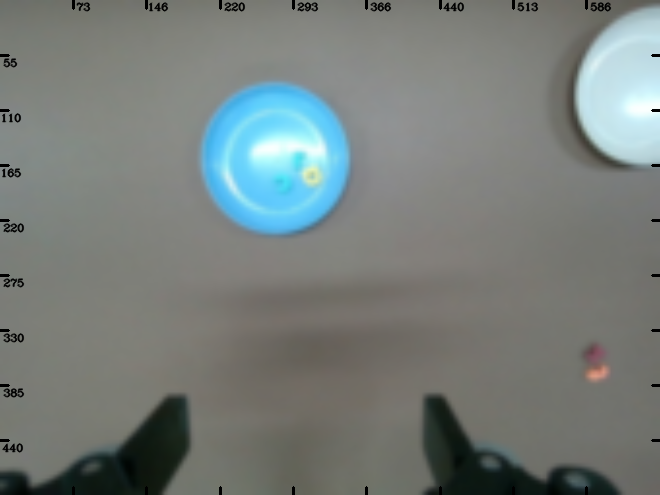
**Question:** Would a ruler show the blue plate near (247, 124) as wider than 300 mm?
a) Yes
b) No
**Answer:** b

